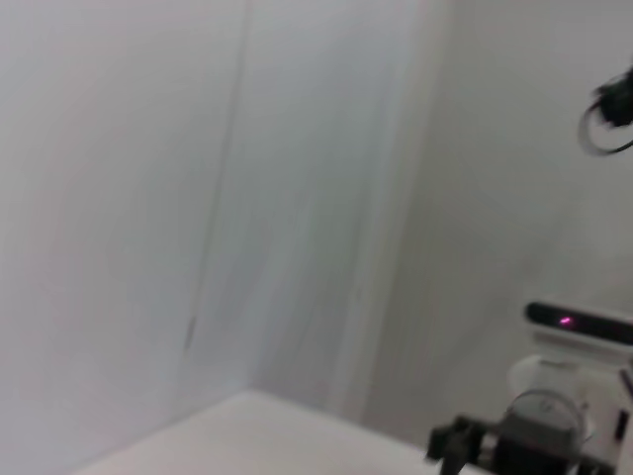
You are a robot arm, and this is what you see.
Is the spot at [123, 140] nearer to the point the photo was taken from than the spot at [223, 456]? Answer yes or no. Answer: Yes
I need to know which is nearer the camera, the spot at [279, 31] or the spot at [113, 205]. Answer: Between the spot at [279, 31] and the spot at [113, 205], the one that comes first in depth is the spot at [113, 205].
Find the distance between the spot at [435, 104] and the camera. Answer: The spot at [435, 104] appears at a camera distance of 179.2 cm.
